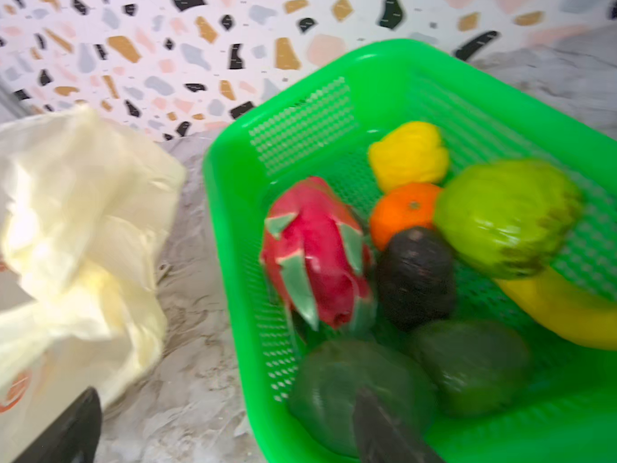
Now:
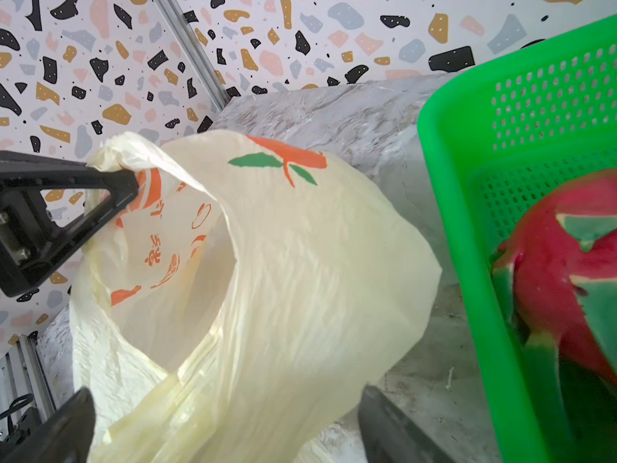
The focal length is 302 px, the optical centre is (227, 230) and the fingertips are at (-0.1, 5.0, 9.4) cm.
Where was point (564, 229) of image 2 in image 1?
[268, 228]
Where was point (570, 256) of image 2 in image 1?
[278, 244]
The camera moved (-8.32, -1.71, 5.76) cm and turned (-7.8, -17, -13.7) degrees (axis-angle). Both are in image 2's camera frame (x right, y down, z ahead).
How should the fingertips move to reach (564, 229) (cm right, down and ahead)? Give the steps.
In image 1: (268, 228)
Lens distortion: small
Corrected for the turn = (268, 228) rotated by (7.8, 17, 13.7) degrees = (371, 207)
Disparity in x = 371 - 564 = -193 px
Pixels from centre = 371 - 227 = 144 px
Depth = (focal length × move right - pixels from centre × move ahead) / disparity = (302 × (-8.32) - 144 × 5.76) / (-193) = (-2512.64 - 829.44) / (-193) = -3342.08 / (-193) = 17.3 cm
Right of the camera = (x - centre x) × depth / focal length = (564 - 227) × 17.3 / 302 = 19.3 cm
Down from the camera = (y - centre y) × depth / focal length = (229 - 230) × 17.3 / 302 = -0.1 cm
Offset = (right, down, depth) - fingertips = (19.3, -0.1, 17.3) - (-0.1, 5.0, 9.4) = (19.4, -5.1, 7.9) cm
Between the fingers? no
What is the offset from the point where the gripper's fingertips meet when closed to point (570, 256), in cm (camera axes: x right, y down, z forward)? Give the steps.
In image 1: (278, 244)
Lens distortion: small
Corrected for the turn = (278, 244) rotated by (7.8, 17, 13.7) degrees = (377, 227)
Disparity in x = 377 - 570 = -193 px
Pixels from centre = 377 - 227 = 150 px
Depth = (focal length × move right - pixels from centre × move ahead) / disparity = (302 × (-8.32) - 150 × 5.76) / (-193) = (-2512.64 - 864) / (-193) = -3376.64 / (-193) = 17.5 cm
Right of the camera ≈ 20.0 cm
Down from the camera ≈ 1.4 cm
Offset = (right, down, depth) - fingertips = (20.0, 1.4, 17.5) - (-0.1, 5.0, 9.4) = (20.1, -3.6, 8.1) cm
Between the fingers? no
